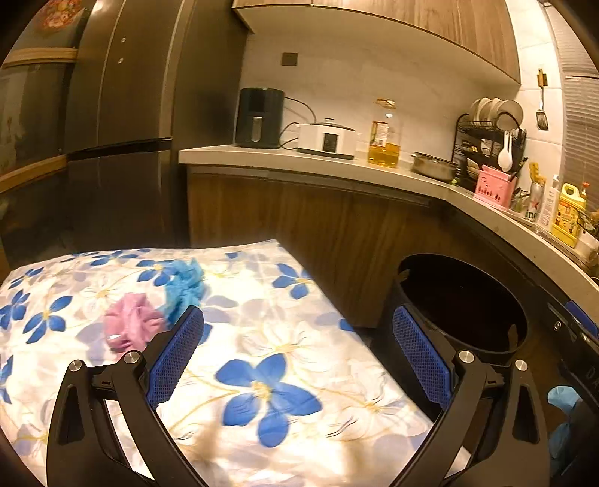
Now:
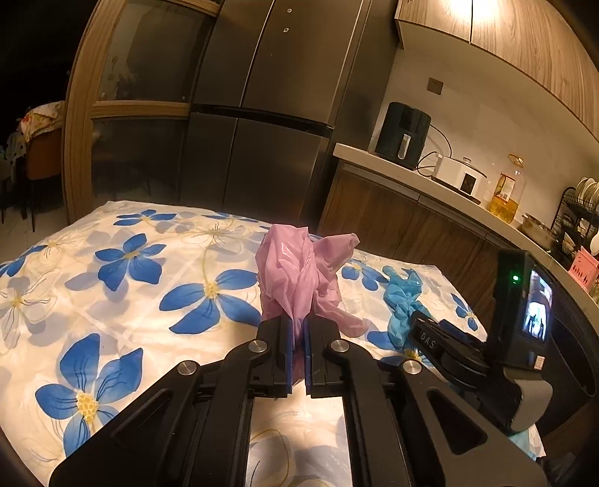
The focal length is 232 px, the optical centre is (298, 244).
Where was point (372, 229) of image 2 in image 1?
[234, 219]
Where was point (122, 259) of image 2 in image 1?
[10, 310]
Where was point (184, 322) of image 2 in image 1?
[32, 337]
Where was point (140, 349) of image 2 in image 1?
[13, 355]
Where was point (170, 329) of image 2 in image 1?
[26, 342]
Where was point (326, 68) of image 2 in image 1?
[152, 86]
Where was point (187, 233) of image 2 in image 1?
[44, 280]
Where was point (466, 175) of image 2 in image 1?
[326, 135]
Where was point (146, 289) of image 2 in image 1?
[18, 324]
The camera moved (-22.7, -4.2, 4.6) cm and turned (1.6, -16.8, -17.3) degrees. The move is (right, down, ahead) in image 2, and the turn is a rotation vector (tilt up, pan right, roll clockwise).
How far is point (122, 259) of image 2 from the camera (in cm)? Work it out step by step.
Same point in image 1: (10, 310)
Lens distortion: too large to triangulate
Estimated depth ≈ 20.2 cm
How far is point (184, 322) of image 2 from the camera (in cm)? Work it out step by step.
Same point in image 1: (32, 337)
Lens distortion: too large to triangulate
Estimated depth ≈ 16.9 cm
